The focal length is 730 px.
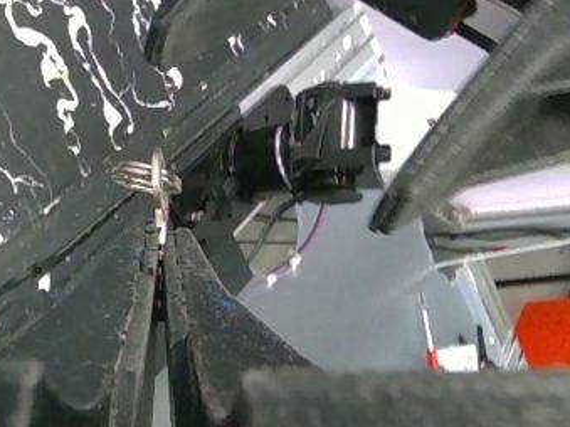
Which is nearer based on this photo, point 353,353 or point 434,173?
point 434,173

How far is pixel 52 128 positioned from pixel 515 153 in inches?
15.38

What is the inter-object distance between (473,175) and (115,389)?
0.349 ft

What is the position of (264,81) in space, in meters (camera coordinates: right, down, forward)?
(-0.020, -0.125, 0.689)

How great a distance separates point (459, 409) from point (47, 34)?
512 mm

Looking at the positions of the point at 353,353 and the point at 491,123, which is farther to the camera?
the point at 353,353

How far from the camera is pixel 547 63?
0.455 ft

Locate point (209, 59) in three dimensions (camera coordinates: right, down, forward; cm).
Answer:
(-6.7, -13.5, 62.9)

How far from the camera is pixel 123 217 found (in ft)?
1.77

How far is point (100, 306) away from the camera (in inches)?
3.75

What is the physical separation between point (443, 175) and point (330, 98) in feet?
1.36

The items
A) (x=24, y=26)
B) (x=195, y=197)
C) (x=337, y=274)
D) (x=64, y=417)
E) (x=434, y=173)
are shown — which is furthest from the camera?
(x=337, y=274)

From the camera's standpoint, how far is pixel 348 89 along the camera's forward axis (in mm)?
541

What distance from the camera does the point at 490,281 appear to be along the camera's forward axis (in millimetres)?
1023

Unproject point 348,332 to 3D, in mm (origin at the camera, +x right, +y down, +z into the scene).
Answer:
(60, 116, 751)

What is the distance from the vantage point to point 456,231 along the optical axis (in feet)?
2.95

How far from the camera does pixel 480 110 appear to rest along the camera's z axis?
0.14 metres

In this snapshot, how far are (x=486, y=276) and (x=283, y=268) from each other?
0.43m

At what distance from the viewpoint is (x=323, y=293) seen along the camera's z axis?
2.372 ft

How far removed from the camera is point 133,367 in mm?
78

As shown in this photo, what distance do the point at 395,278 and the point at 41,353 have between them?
76.9 centimetres

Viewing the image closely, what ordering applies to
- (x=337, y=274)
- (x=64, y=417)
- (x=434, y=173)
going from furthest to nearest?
(x=337, y=274), (x=434, y=173), (x=64, y=417)

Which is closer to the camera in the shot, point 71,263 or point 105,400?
point 105,400
